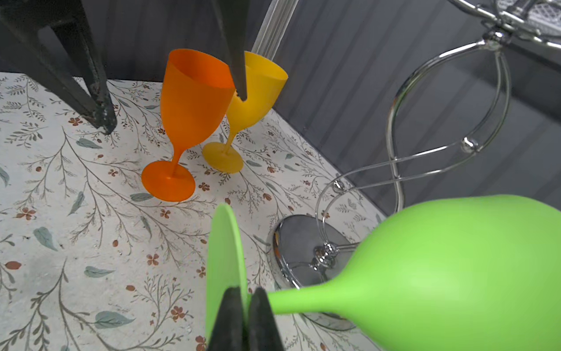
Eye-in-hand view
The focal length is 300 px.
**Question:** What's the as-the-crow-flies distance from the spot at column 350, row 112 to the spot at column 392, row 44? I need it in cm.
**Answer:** Roughly 15.4 cm

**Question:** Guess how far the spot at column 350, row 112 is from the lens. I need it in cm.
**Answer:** Roughly 67.5 cm

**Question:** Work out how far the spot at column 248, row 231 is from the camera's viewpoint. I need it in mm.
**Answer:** Roughly 412 mm

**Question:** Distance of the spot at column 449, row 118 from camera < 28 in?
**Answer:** Yes

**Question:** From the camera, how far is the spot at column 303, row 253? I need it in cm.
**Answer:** Roughly 40.4 cm

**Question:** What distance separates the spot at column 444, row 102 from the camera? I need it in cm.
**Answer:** Roughly 56.0 cm

